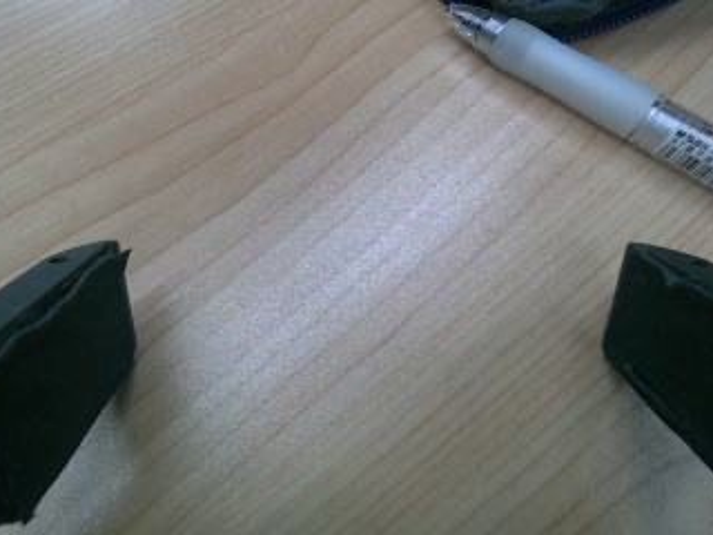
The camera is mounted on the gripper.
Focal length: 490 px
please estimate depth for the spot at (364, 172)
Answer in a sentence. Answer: The spot at (364, 172) sits 113 mm from the camera.
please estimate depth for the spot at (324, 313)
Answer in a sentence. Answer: The spot at (324, 313) sits 100 mm from the camera.
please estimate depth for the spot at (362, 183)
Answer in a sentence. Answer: The spot at (362, 183) sits 112 mm from the camera.
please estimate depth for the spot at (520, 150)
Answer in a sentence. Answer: The spot at (520, 150) sits 118 mm from the camera.
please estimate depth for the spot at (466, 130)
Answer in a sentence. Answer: The spot at (466, 130) sits 119 mm from the camera.
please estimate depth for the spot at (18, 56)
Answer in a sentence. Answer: The spot at (18, 56) sits 122 mm from the camera.
